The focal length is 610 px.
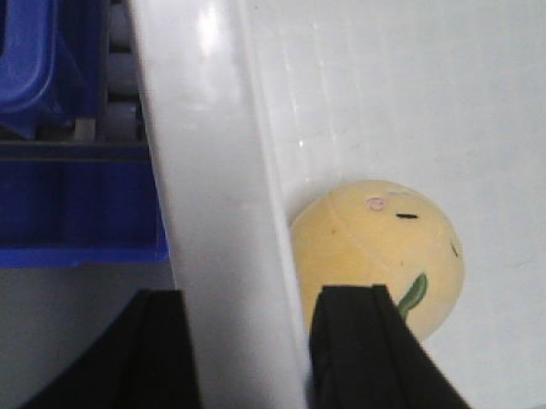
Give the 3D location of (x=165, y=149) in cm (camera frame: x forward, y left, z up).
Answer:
(7.9, 1.4, 0.7)

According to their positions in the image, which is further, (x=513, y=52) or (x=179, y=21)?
(x=513, y=52)

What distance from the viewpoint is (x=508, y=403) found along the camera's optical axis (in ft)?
1.08

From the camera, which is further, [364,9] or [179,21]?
[364,9]

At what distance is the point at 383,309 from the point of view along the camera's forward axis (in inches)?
3.89

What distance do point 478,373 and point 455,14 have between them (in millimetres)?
187

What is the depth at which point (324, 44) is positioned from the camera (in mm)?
304

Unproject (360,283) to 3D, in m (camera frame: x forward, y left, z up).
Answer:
(0.244, -0.034, -0.031)

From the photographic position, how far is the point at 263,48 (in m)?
0.30

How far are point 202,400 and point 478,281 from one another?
27.0cm

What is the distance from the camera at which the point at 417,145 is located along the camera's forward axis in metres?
0.31

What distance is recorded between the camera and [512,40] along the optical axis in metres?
0.33

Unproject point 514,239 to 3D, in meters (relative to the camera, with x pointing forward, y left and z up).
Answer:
(0.329, -0.128, -0.018)

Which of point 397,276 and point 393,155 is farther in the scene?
point 393,155

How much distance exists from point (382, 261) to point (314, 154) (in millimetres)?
81

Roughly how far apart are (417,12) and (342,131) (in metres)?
0.07

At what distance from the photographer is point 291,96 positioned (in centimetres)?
30.5

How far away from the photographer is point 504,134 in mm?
326

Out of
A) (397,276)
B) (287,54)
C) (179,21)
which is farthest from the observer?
(287,54)

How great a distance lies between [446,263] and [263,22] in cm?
14.8

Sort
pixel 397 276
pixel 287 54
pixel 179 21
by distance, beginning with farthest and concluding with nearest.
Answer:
1. pixel 287 54
2. pixel 397 276
3. pixel 179 21

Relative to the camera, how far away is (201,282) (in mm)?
80

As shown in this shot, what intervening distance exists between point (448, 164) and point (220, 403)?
262mm
